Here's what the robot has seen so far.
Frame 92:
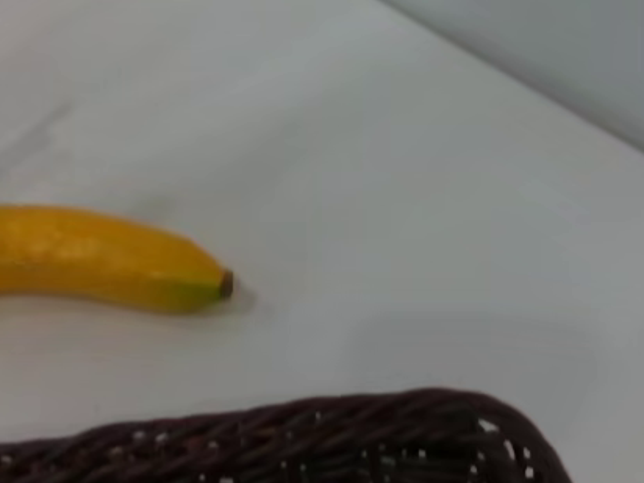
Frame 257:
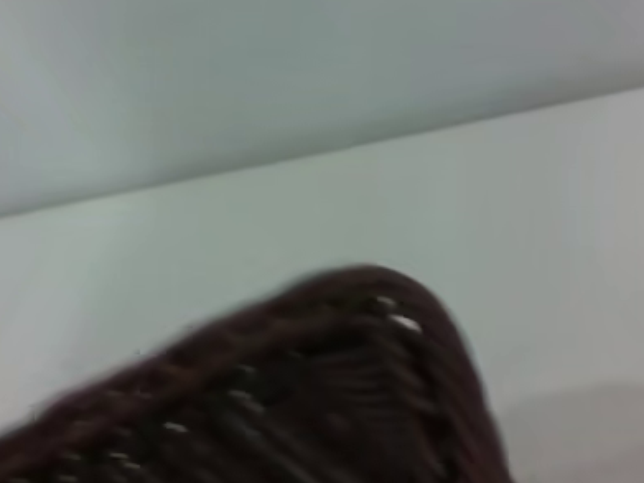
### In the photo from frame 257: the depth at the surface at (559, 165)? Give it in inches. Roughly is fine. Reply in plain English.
Estimated at 18 inches.

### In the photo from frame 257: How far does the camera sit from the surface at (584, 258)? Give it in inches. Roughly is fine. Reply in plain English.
Looks like 16 inches.

